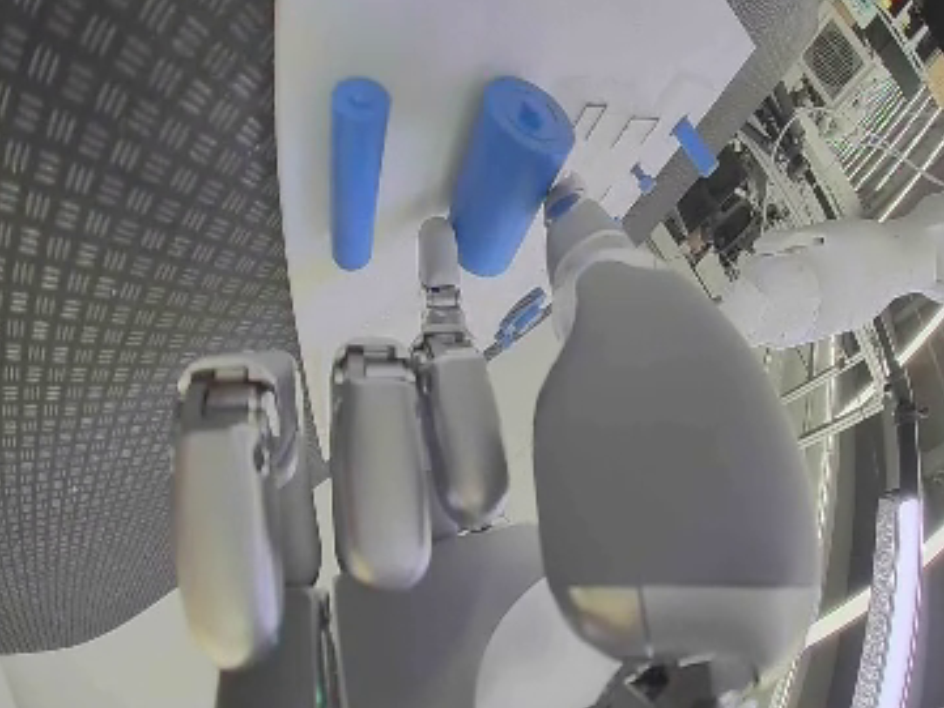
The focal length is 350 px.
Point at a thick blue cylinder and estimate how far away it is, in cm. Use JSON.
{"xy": [362, 105], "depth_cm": 7.0}
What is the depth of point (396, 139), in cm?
10.0
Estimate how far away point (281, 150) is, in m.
0.075
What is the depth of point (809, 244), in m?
0.323
